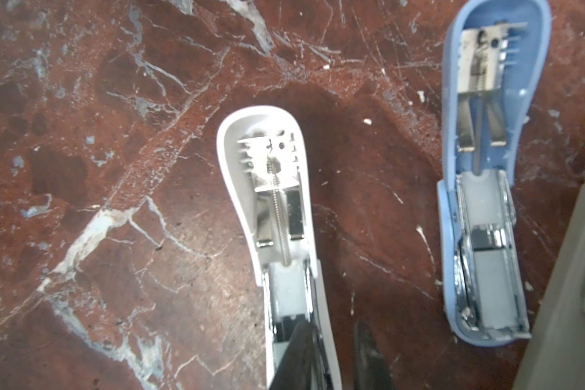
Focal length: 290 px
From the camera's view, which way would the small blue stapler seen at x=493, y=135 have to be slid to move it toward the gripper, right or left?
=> left
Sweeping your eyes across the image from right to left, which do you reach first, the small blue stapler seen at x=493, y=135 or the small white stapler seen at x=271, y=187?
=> the small blue stapler
